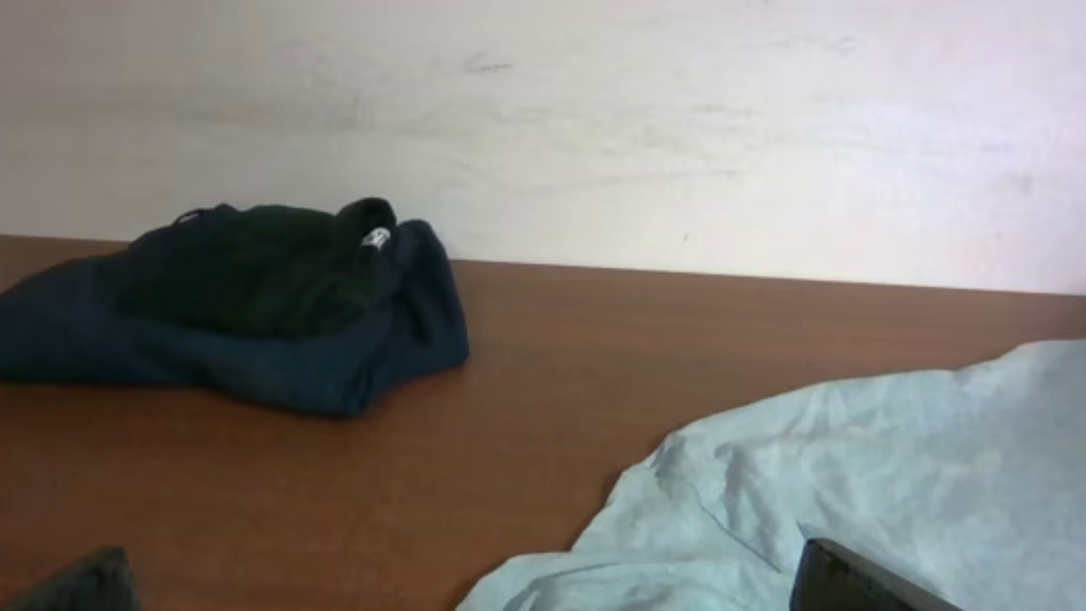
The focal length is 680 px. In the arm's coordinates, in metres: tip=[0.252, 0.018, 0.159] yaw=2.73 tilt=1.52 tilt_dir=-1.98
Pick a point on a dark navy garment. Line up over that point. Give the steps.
Dark navy garment: at (57, 335)
Where the gripper would land: below the image
Gap right in the image ≈ -0.249 m
Gap up in the image ≈ 0.292 m
Image right, in the arm's axes = (cos(yaw), sin(yaw)) = (cos(2.73), sin(2.73)) = (-0.916, 0.400)
Image up, in the arm's axes = (-sin(yaw), cos(yaw)) = (-0.400, -0.916)
Move = gap right × image right + gap up × image up = -0.249 × (-0.916, 0.400) + 0.292 × (-0.400, -0.916) = (0.111, -0.367) m
Goal = tip + move = (0.252, 0.018) + (0.111, -0.367) = (0.363, -0.349) m
Length of the move = √(0.111² + (-0.367)²) = 0.383 m
Lined up before moving (within 0.02 m)? 0.383 ≥ 0.02, so no
